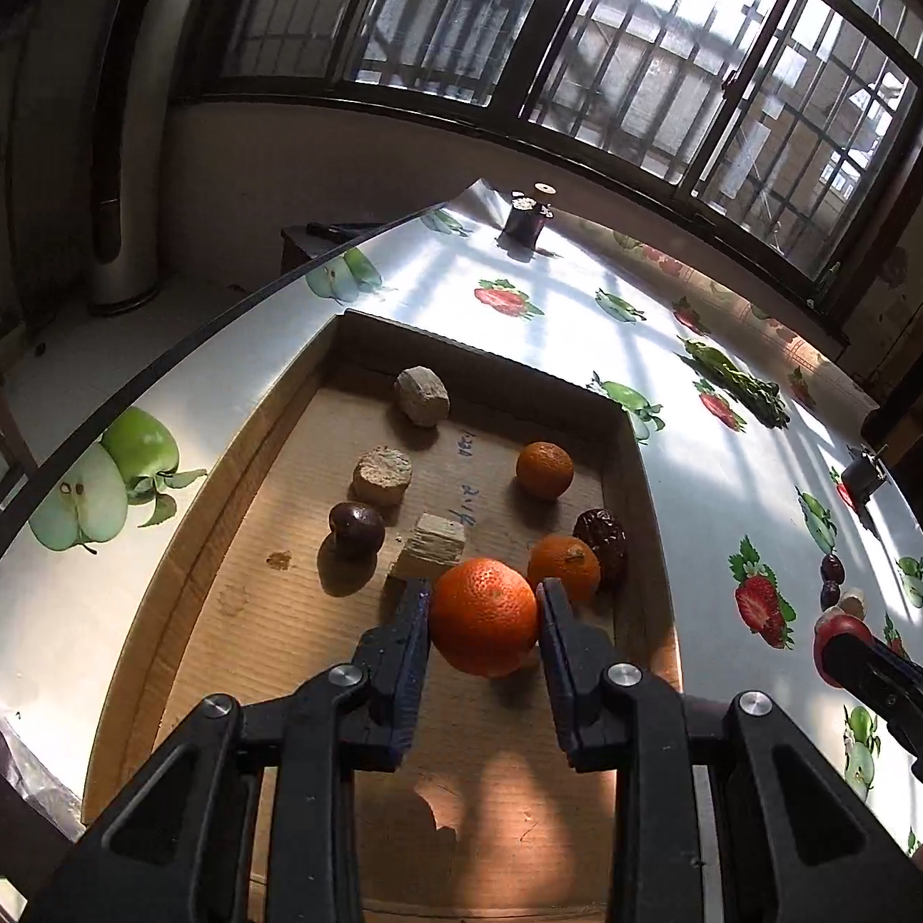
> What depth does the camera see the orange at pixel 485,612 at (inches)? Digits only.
4.1
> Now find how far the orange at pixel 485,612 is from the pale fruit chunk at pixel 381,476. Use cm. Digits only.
11.6
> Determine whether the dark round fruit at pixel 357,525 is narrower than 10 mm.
Nope.
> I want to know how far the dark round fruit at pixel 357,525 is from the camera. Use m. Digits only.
0.180
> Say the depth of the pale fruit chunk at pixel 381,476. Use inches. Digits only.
8.1
